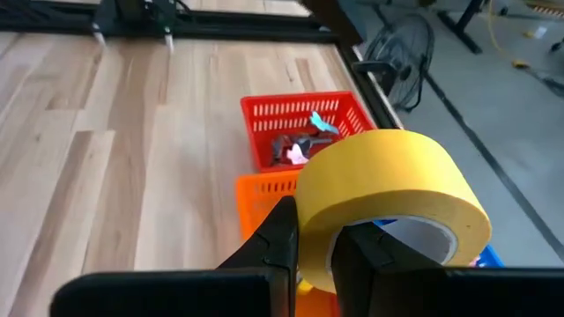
* **camera-nearest of the red basket located at (300, 119) and the point at (535, 87):** The red basket located at (300, 119).
* **lens-to-point at (470, 93) distance:** 217.4cm.
* **point-to-point distance the red basket located at (300, 119)–the yellow tape roll located at (393, 198):** 32.2cm.
* **range the point at (470, 93) to the point at (38, 202):** 256.7cm.
* **the point at (271, 28) observed depth:** 54.7cm.
* **the point at (305, 209) distance to camera:** 8.3cm.
* **the yellow tape roll located at (393, 198) depth value:** 7.2cm.
